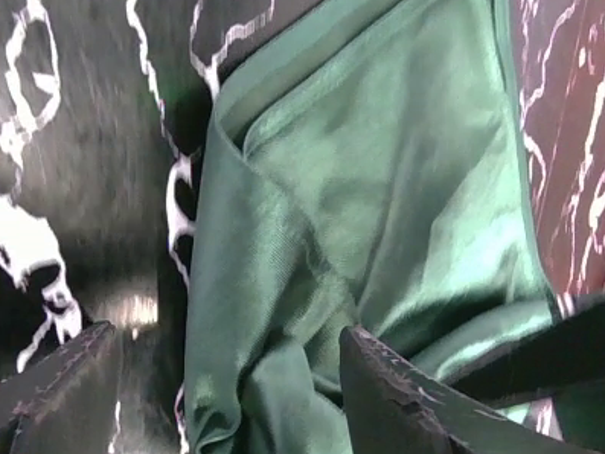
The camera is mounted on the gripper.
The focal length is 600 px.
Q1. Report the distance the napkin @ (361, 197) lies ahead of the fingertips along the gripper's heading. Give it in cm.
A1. I'd say 6.9 cm.

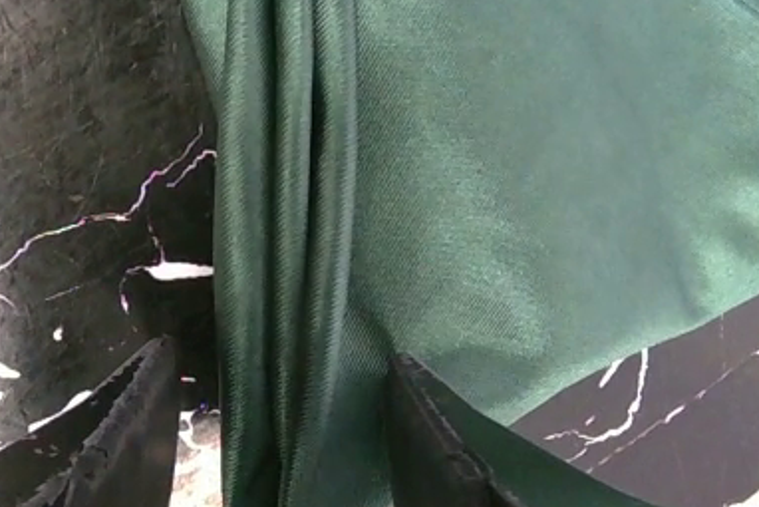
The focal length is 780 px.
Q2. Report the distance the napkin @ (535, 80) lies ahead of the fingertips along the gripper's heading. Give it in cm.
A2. I'd say 5.4 cm.

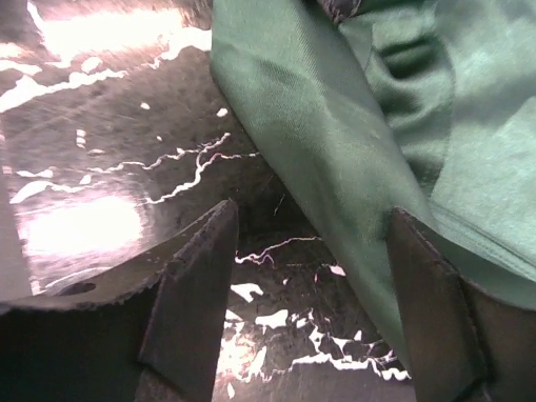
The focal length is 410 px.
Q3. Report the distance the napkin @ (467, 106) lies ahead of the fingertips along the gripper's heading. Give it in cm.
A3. I'd say 7.0 cm.

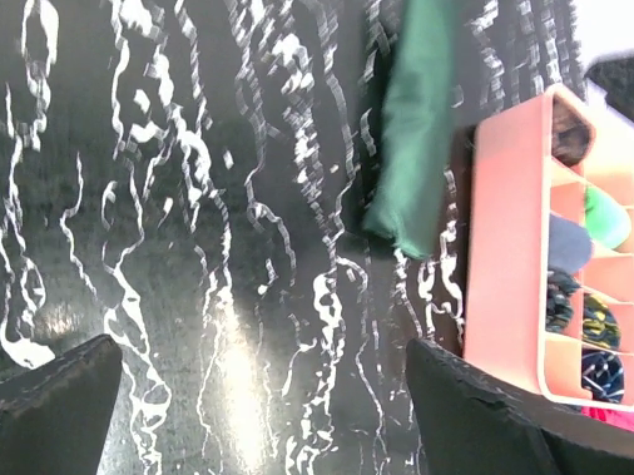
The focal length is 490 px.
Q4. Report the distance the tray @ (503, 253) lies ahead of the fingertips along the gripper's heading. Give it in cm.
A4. I'd say 24.7 cm.

